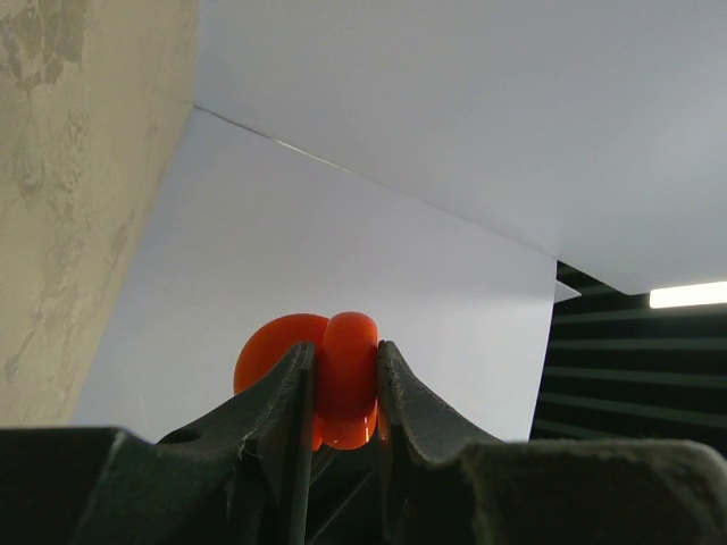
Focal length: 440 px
**Question:** So how far away from us is the point at (549,65) in this picture? (in centimetres) Use a full sentence.
**Answer:** Relative to the camera, the point at (549,65) sits at a depth of 55.9 cm.

**Question:** From where the camera is, is the point at (268,31) the more distant one compared to the point at (519,330)? Write 1 for yes and 0 for no.
**Answer:** 0

**Question:** Tell me the distance between the camera and the point at (41,162). (in centimetres) Use a full sentence.
**Answer:** The z-distance from the camera to the point at (41,162) is 25.9 cm.

